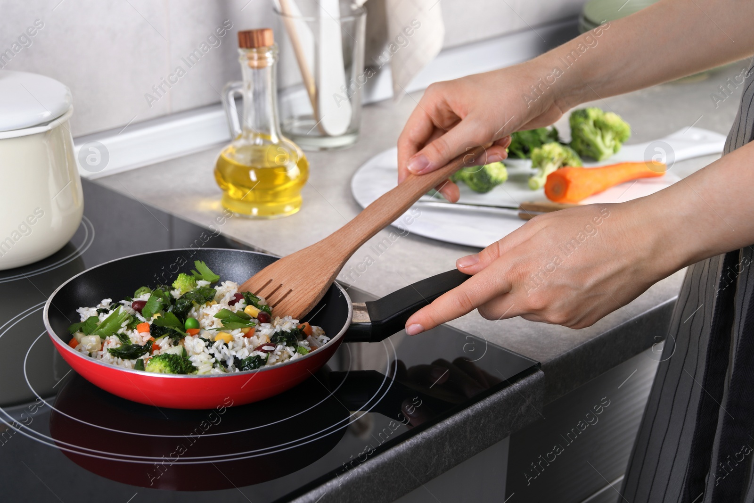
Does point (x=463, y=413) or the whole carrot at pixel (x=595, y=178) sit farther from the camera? whole carrot at pixel (x=595, y=178)
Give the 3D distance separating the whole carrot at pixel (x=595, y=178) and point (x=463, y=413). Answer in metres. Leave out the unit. 0.423
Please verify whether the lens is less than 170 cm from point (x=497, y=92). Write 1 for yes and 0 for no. 1
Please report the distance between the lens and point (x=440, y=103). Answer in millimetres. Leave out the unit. 1012
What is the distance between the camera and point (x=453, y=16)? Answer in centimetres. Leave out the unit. 154.0
